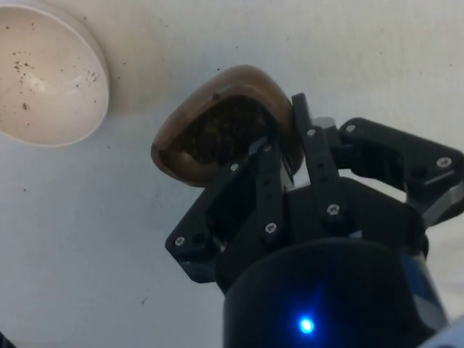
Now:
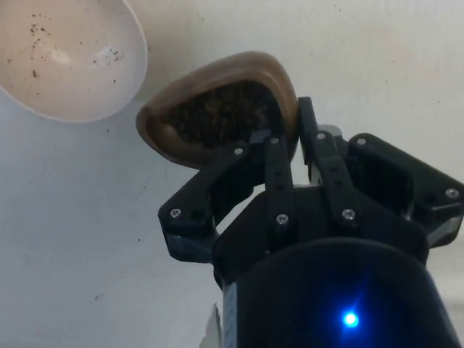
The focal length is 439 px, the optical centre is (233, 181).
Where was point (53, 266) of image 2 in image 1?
[96, 276]
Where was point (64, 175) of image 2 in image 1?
[82, 193]
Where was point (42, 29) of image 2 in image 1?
[25, 64]
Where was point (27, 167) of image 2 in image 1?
[49, 190]
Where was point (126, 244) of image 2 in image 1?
[155, 251]
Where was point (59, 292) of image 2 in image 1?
[107, 300]
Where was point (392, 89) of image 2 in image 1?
[389, 60]
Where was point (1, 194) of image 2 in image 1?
[35, 216]
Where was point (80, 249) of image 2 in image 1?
[115, 259]
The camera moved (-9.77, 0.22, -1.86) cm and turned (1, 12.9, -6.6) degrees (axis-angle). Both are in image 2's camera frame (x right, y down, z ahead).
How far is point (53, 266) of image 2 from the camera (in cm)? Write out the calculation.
Match in image 1: (96, 276)
Lens distortion: small
Corrected for the turn = (96, 276) rotated by (-1, -12.9, 6.6) degrees = (-36, 270)
Shift in x = -36 - 53 = -89 px
Pixels from centre = -36 - 233 = -269 px
Depth = (focal length * move right - pixels from centre * move ahead) / shift = (439 * (-9.77) - (-269) * (-1.86)) / (-89) = (-4289.03 - 500.34) / (-89) = -4789.37 / (-89) = 53.8 cm
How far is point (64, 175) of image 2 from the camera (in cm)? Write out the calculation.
Match in image 1: (82, 193)
Lens distortion: small
Corrected for the turn = (82, 193) rotated by (-1, -12.9, 6.6) degrees = (-41, 177)
Shift in x = -41 - 64 = -105 px
Pixels from centre = -41 - 233 = -274 px
Depth = (focal length * move right - pixels from centre * move ahead) / shift = (439 * (-9.77) - (-274) * (-1.86)) / (-105) = (-4289.03 - 509.64) / (-105) = -4798.67 / (-105) = 45.7 cm
